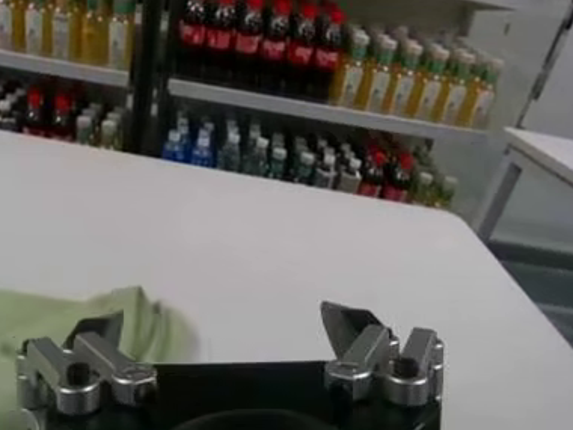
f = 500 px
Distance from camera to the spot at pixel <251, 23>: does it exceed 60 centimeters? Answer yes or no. yes
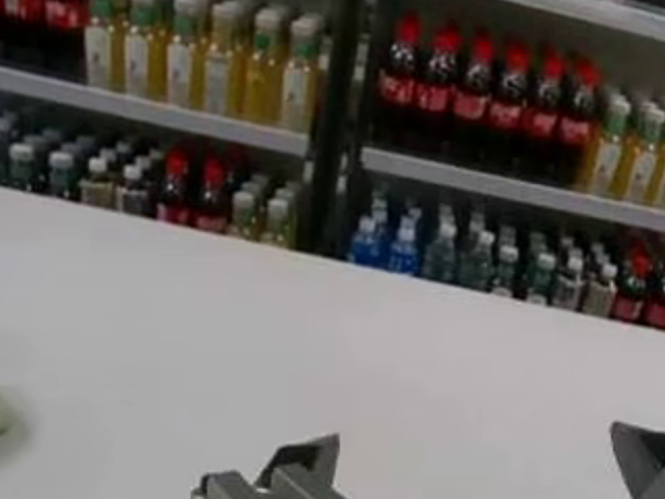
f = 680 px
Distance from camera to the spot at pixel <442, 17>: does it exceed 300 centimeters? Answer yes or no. no
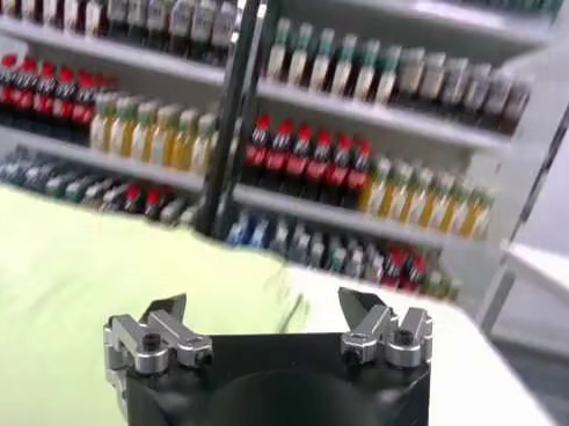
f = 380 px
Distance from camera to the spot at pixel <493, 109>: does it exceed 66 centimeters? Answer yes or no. yes
